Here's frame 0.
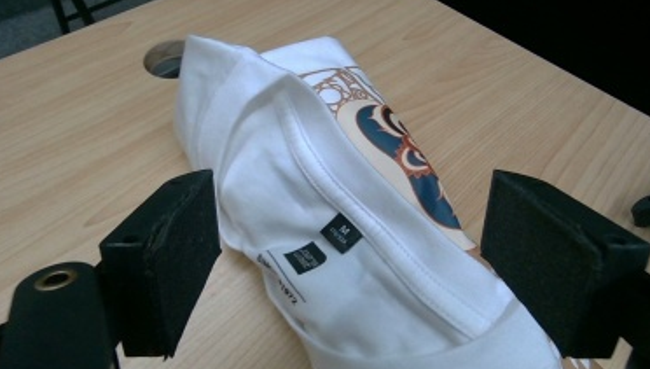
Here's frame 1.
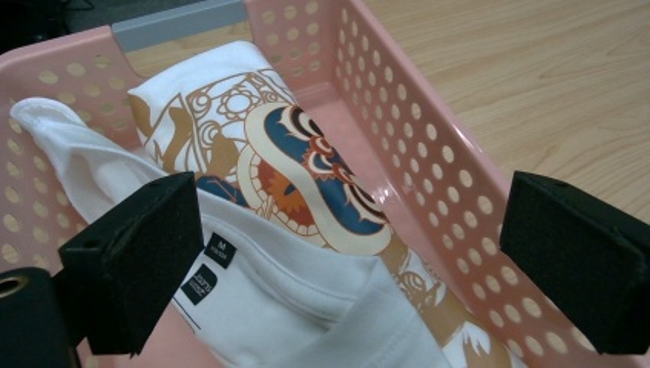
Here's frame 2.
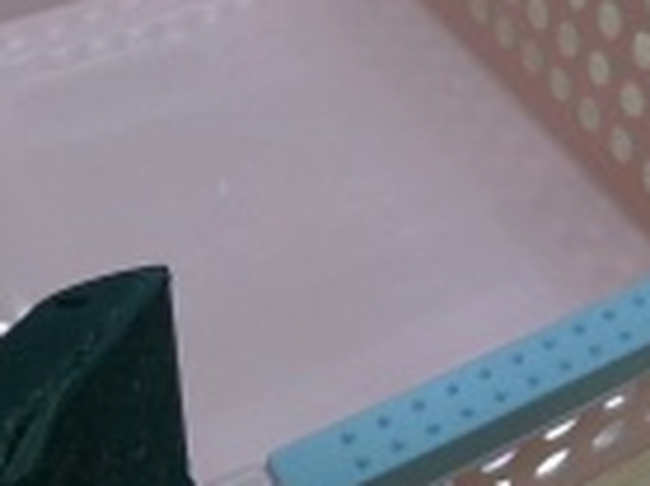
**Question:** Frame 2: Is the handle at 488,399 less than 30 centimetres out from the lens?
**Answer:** yes

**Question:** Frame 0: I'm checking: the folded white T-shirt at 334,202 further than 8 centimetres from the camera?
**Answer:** yes

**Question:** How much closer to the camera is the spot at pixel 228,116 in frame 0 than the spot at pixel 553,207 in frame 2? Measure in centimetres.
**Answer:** 10.1 centimetres

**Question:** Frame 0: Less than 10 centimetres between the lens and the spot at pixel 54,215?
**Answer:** no

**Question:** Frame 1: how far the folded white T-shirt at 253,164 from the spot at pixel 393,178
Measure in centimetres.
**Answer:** 10.3 centimetres

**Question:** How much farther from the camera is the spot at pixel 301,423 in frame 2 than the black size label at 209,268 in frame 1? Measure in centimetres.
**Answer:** 7.4 centimetres

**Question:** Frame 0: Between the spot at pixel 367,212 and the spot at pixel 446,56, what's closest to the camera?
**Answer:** the spot at pixel 367,212

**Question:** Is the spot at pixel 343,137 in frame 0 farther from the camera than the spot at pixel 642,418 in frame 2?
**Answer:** no

